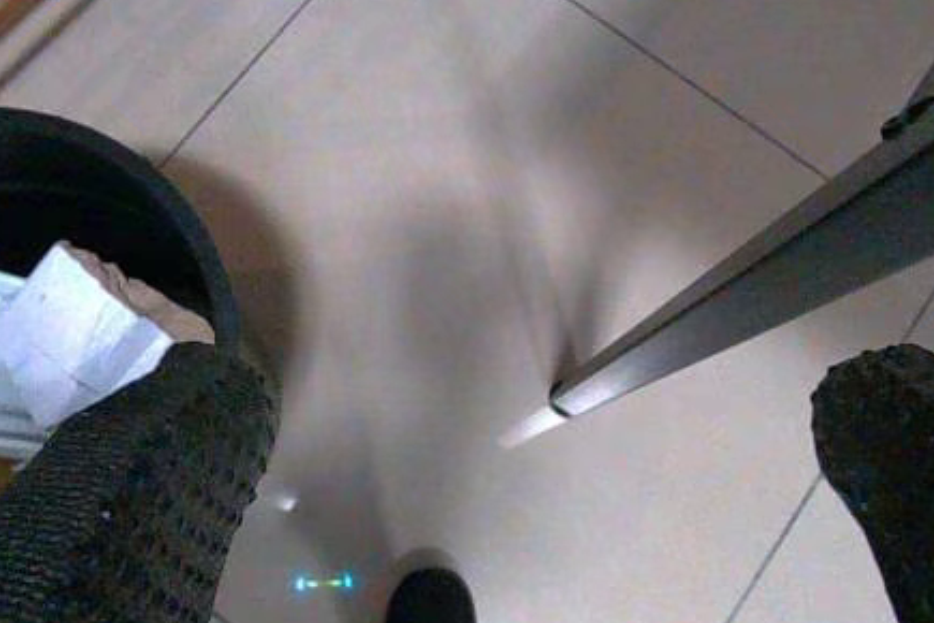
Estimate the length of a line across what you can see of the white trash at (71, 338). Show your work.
Physical size ≈ 8.7 cm
Opposite edges: (15, 392), (116, 295)
Size in the image = √((116 - 15)² + (392 - 295)²) = 140 px
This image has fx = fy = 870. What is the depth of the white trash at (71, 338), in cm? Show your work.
Distance = focal length · physical size / size in the image = 870 · 8.7 / 140 = 54.1 cm
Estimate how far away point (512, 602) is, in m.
0.645
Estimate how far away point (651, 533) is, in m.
0.658
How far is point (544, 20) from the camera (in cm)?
74.6
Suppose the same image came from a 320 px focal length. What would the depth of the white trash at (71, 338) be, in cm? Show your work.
Distance = focal length · physical size / size in the image = 320 · 8.7 / 140 = 19.9 cm
